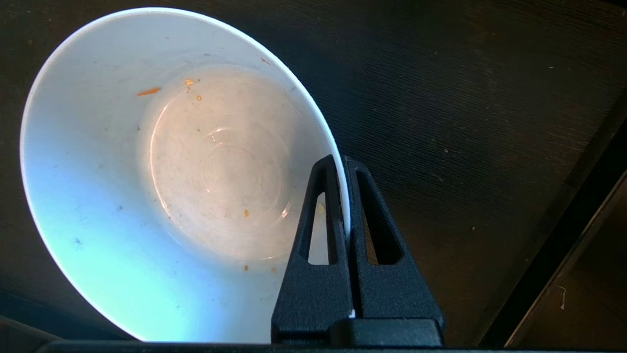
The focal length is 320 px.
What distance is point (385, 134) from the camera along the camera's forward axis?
0.139 m

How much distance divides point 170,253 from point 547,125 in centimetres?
17.5

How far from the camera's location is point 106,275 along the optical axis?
0.133 meters

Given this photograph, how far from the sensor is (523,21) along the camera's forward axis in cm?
11.5

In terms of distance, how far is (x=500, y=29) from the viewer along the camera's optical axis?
0.383 ft

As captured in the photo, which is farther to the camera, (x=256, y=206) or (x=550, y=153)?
(x=256, y=206)

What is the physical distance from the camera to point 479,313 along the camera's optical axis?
153mm

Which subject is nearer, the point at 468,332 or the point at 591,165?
the point at 591,165

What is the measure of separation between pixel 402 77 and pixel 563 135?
6.7 cm

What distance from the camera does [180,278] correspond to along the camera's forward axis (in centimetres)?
14.9

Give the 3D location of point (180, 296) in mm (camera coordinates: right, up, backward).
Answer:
(-61, -55, -143)

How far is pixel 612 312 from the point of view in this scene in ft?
0.462

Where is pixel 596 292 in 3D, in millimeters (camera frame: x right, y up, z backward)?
(127, -52, -140)

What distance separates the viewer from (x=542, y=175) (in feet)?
0.425

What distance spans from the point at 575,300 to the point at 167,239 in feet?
0.637

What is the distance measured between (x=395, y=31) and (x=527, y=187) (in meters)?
0.085

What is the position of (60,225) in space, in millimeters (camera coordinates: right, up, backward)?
(-102, -20, -126)

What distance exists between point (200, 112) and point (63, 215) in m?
0.070

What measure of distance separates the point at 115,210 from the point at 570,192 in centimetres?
19.8

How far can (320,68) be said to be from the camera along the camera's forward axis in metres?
0.135

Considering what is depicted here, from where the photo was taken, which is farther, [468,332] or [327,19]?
[468,332]
